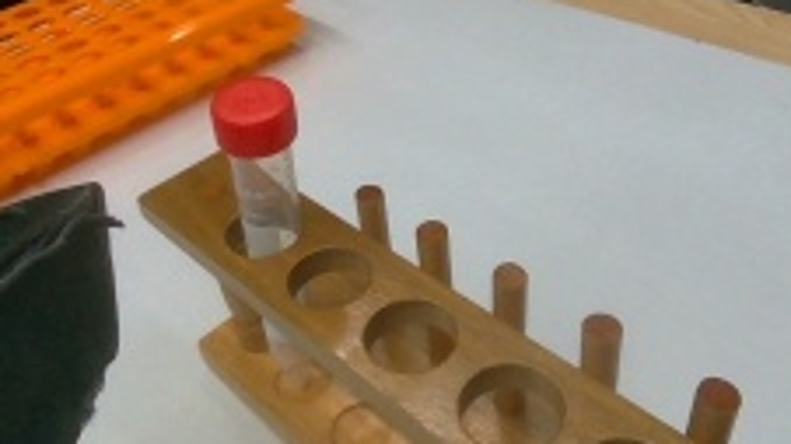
Q: What's the spatial distance between the orange rack at (x=43, y=78) and the red cap at (x=253, y=113)?
[a] 1945 millimeters
[b] 509 millimeters
[c] 995 millimeters
[d] 260 millimeters
A: [d]
Q: What's the minimum gripper opening that fits around the red cap at (x=253, y=113)?
[a] 20 millimeters
[b] 10 millimeters
A: [a]
Q: Given the orange rack at (x=43, y=78) and the red cap at (x=253, y=113), return the one closer to the camera.
[a] the red cap
[b] the orange rack
A: [a]
